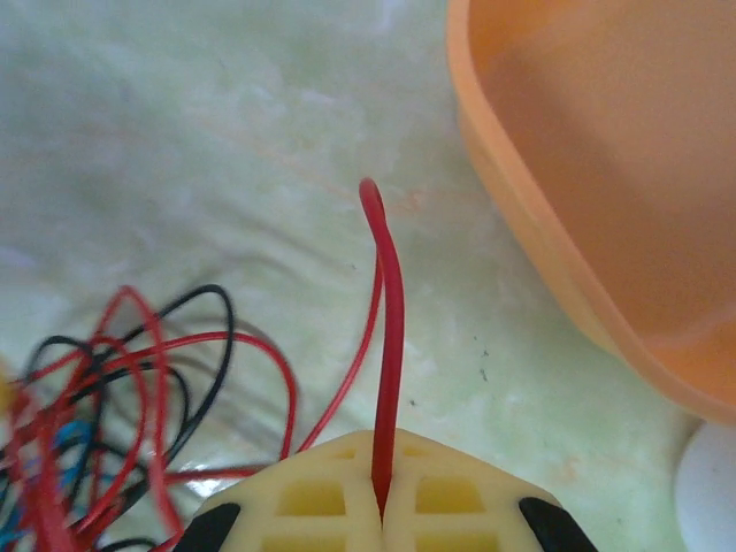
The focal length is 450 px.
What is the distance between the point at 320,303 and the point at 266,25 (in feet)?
0.40

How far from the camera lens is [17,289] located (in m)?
0.19

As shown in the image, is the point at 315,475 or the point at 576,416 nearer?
the point at 315,475

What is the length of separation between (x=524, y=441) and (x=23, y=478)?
20.0cm

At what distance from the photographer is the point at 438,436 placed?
177 mm

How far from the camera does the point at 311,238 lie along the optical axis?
0.604 ft

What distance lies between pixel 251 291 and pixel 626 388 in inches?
6.07

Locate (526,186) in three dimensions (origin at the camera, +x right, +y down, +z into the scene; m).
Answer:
(0.040, -0.023, 0.115)

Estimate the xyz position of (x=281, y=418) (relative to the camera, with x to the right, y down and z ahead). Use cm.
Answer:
(-3.7, 5.7, 18.2)

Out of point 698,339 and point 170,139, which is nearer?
point 698,339

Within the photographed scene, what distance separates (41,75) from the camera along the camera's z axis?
19.5 cm

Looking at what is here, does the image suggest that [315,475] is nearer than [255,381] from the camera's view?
Yes

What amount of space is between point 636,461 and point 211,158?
21.0 centimetres

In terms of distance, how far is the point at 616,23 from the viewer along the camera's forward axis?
0.18 metres

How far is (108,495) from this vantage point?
17.6 cm

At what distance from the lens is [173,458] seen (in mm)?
182

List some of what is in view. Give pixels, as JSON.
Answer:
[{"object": "red cable", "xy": [391, 322]}]

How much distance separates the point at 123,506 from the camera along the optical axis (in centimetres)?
18.1
